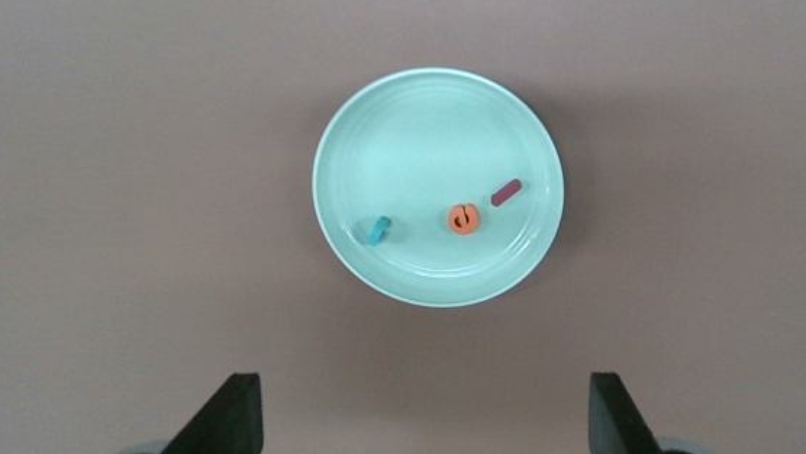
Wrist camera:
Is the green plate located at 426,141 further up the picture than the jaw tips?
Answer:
yes
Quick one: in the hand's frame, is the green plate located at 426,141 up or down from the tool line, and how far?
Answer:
up 2.4 inches
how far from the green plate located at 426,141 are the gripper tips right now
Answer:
11.8 inches
